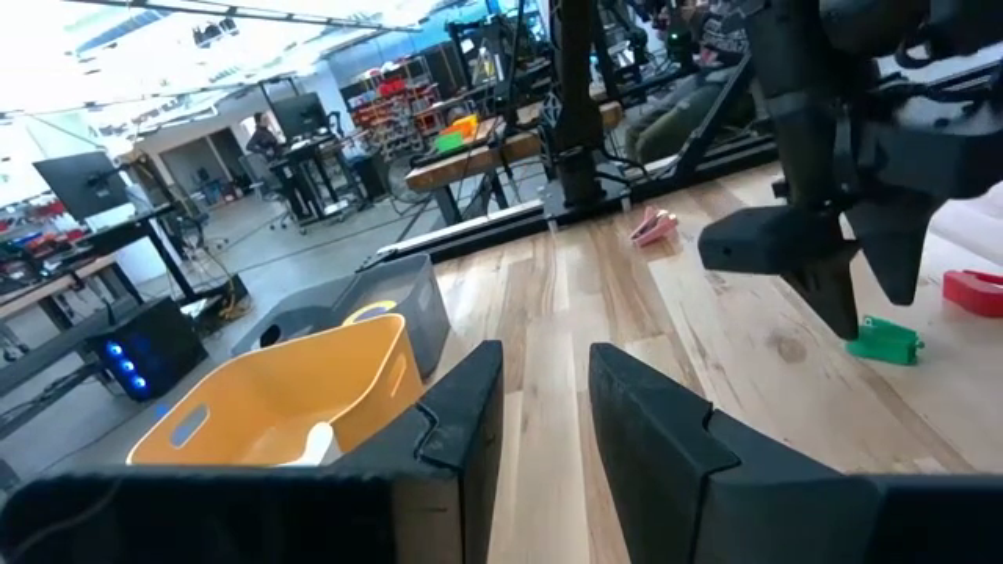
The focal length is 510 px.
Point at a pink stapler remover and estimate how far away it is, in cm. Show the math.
Position in the image: (660, 221)
Endpoints: (645, 244), (665, 210)
Span in the image = sqrt((665 - 645)^2 + (244 - 210)^2) = 39 px
Physical span ≈ 4.9 cm
Depth = focal length * physical span / span in the image = 510 * 4.9 / 39 = 64.1 cm
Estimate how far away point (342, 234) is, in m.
4.658
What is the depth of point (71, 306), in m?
3.256
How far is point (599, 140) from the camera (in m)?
0.692
